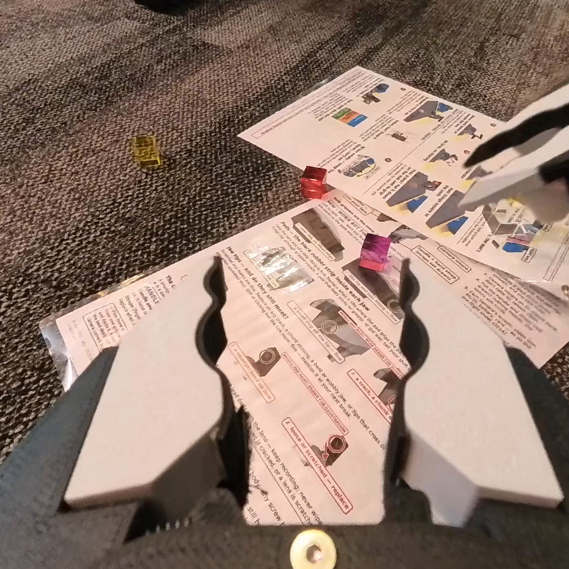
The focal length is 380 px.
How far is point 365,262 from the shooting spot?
0.363 m

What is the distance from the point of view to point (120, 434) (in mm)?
72

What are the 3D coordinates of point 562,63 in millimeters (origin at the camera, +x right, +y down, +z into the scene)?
(501, -393, 648)

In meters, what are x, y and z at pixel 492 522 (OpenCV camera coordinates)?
(0.033, 0.037, 0.054)

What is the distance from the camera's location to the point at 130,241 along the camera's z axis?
40.0 cm

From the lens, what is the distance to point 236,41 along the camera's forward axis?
69.7cm

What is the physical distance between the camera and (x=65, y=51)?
2.196ft

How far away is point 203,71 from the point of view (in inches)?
24.65

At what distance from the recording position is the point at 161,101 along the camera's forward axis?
568 mm

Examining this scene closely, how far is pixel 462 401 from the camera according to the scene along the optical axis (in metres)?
0.073

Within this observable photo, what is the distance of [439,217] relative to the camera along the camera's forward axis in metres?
0.411

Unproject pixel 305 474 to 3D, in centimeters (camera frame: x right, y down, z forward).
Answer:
(1.6, 13.3, 25.5)

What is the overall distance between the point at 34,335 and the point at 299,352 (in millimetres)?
223

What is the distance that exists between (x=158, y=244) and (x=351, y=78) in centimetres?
43.2

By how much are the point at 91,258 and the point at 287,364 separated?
0.224 meters
